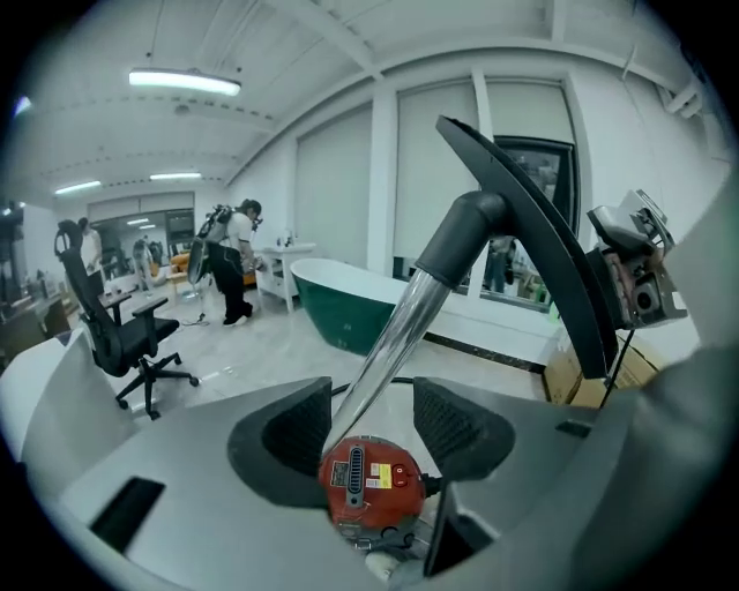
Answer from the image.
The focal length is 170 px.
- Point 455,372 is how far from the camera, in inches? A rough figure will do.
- Its depth is about 46 in.
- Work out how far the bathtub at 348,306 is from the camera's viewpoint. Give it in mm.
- The bathtub at 348,306 sits about 1172 mm away.
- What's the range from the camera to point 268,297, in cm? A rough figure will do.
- Close to 242 cm.
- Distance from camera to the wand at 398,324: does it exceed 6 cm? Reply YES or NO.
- YES
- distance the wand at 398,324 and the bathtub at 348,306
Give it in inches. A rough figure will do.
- They're about 41 in apart.
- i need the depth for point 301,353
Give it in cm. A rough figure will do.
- The depth is 131 cm.
